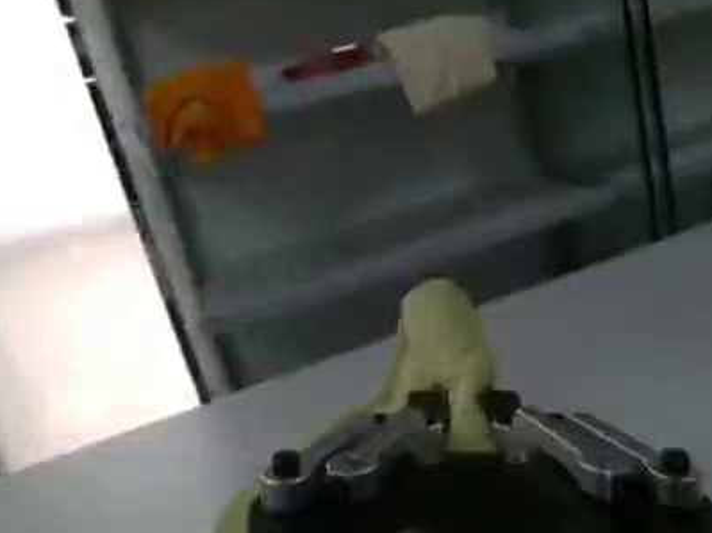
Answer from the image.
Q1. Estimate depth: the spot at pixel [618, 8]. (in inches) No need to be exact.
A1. 43 inches

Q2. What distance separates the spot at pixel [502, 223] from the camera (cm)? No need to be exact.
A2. 121 centimetres

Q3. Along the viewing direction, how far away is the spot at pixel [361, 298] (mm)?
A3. 1532 millimetres

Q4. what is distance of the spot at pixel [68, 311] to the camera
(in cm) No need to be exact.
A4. 166 centimetres

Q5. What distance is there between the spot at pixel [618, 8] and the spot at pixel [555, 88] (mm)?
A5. 302 millimetres

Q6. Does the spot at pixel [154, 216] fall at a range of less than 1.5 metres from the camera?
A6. Yes

